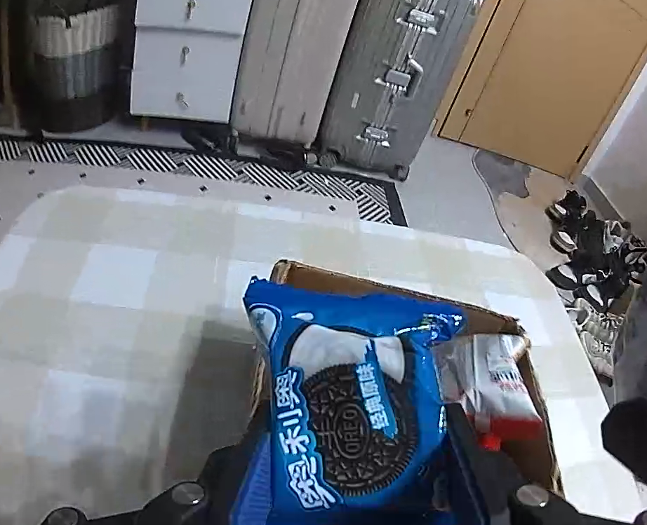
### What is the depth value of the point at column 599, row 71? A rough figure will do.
69in

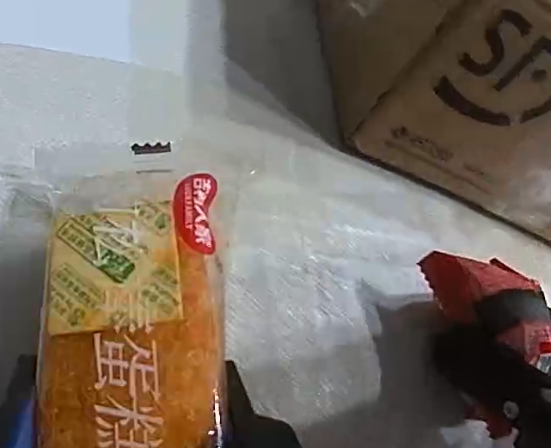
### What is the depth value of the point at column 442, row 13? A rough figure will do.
7in

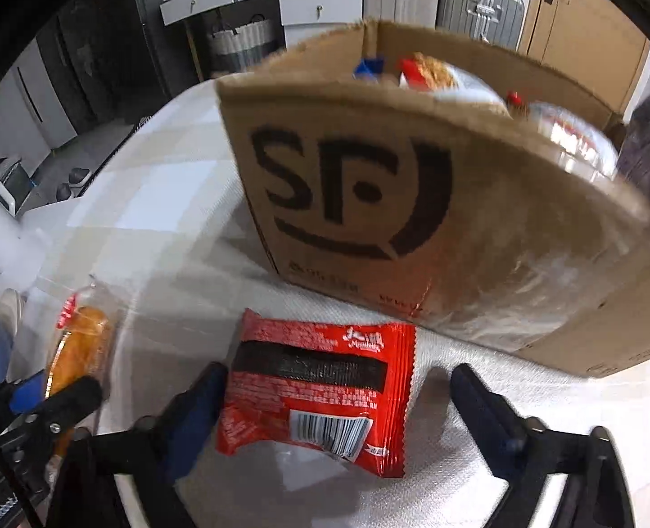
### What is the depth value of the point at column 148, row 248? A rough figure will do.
6in

